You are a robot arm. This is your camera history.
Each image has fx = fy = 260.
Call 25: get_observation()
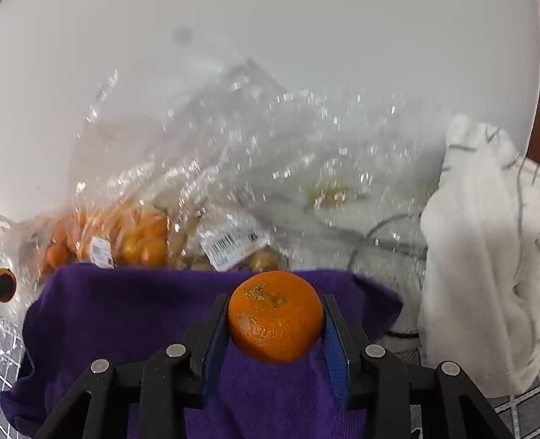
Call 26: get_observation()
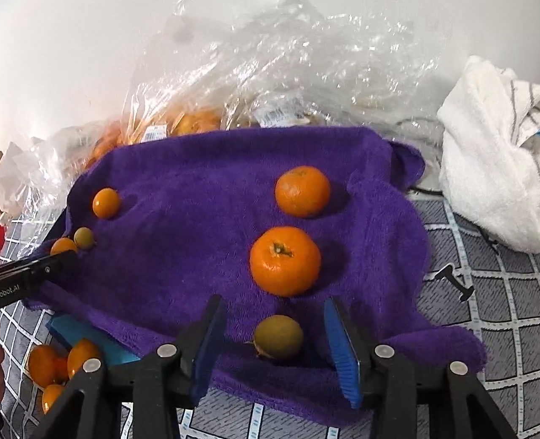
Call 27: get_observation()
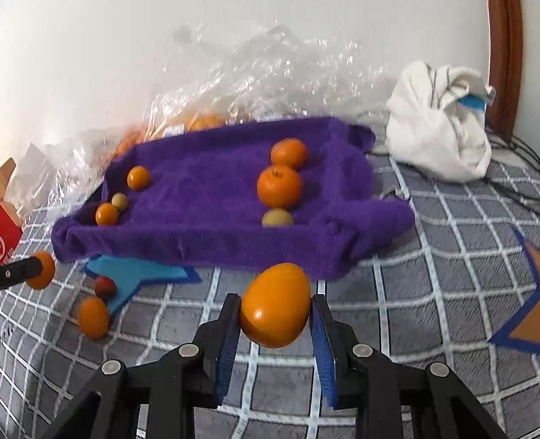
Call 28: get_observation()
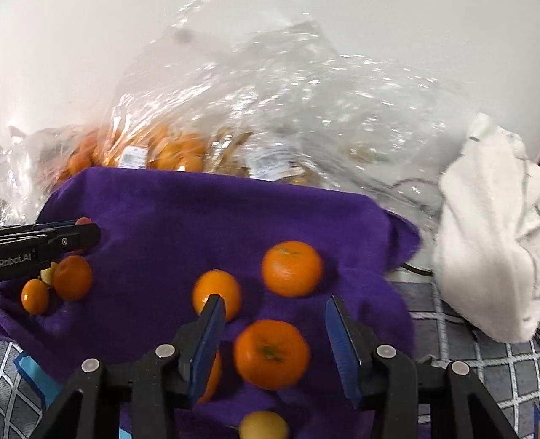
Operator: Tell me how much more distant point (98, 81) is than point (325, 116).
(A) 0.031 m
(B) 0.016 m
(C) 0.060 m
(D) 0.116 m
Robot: C
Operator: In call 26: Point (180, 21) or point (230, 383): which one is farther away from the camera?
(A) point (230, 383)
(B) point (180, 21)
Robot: B
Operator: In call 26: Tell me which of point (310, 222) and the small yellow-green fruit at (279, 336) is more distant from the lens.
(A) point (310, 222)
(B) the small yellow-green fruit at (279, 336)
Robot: A
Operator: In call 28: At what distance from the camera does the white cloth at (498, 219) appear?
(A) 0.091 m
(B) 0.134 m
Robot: B
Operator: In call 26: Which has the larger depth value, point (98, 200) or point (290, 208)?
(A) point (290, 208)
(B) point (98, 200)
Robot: B
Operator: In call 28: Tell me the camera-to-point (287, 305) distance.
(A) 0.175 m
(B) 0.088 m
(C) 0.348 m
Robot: A
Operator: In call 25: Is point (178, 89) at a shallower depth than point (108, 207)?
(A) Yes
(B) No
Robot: A
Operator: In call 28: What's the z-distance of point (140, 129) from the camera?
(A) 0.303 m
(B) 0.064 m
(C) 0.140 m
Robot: A
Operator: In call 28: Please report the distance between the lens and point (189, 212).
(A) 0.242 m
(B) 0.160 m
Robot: A
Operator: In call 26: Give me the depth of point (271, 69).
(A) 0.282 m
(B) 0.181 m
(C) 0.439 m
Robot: A
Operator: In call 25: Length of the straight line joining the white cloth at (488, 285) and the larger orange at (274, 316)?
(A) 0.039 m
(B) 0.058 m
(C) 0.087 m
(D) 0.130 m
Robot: D
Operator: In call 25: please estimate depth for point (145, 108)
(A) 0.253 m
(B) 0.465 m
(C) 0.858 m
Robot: A
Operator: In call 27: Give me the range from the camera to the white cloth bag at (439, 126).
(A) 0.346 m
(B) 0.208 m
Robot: B
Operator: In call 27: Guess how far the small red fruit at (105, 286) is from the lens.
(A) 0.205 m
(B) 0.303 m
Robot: A
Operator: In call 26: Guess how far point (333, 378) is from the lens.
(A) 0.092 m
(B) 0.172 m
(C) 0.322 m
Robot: A
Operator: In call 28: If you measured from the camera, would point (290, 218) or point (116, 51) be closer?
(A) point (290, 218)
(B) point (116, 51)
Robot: A
